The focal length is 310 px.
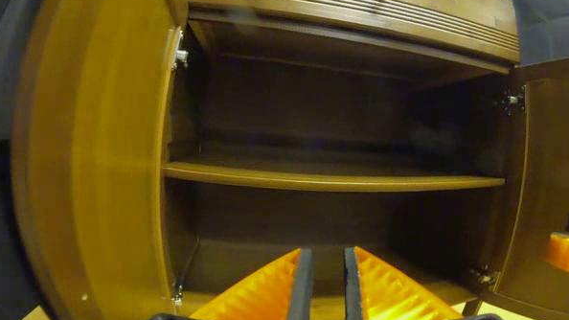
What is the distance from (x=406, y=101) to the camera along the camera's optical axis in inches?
30.76

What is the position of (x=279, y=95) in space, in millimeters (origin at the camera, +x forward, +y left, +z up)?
(751, 15, 182)

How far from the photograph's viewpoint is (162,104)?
12.62 inches

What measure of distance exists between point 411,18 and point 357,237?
675mm

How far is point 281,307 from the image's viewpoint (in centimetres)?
8.8

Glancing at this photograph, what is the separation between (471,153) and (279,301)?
1.952 feet

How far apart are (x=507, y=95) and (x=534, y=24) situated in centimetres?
103.9

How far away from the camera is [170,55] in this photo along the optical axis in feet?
1.04

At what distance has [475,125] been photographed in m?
0.53

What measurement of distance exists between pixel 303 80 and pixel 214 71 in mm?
229

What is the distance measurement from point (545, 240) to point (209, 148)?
0.75 m

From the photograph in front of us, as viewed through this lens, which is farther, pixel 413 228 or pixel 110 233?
pixel 413 228

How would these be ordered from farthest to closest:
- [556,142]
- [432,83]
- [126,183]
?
[432,83] → [556,142] → [126,183]

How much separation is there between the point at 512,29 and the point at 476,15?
0.09 m

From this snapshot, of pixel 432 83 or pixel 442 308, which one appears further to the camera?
pixel 432 83

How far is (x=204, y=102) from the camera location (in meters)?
0.71

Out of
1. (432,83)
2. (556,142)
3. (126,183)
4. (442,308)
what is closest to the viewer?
(442,308)

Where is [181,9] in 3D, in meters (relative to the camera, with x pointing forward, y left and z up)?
(0.290, 0.122, 0.182)

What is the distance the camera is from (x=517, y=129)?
41.2 cm

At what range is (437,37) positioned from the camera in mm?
380

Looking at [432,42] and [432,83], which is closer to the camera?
[432,42]

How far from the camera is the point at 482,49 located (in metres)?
0.39

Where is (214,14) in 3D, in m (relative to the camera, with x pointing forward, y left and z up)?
(0.355, 0.100, 0.211)
